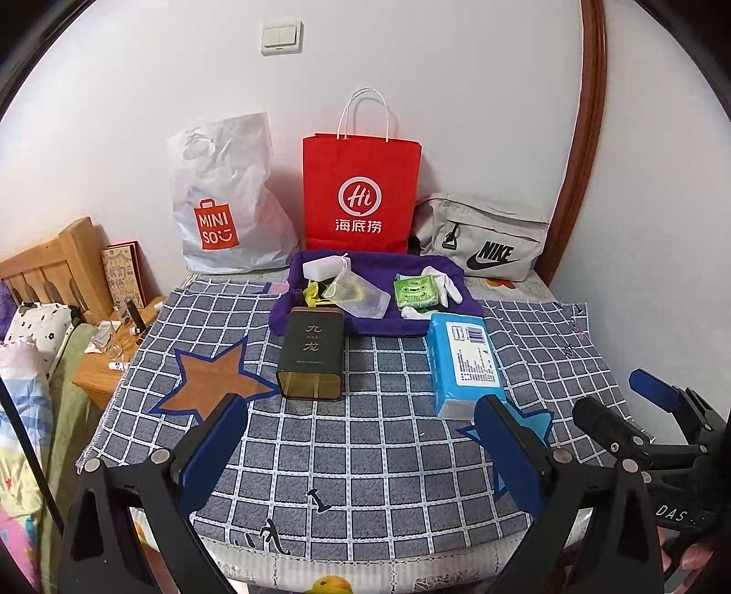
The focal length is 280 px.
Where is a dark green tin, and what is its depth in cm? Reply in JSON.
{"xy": [313, 352], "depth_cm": 34.0}
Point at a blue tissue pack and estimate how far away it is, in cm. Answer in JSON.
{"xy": [468, 366], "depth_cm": 34.7}
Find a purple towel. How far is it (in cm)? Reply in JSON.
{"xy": [365, 326], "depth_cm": 43.6}
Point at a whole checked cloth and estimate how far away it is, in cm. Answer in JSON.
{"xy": [366, 439], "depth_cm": 32.2}
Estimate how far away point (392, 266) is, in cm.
59.4
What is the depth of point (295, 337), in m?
0.358
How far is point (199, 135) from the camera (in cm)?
33.6
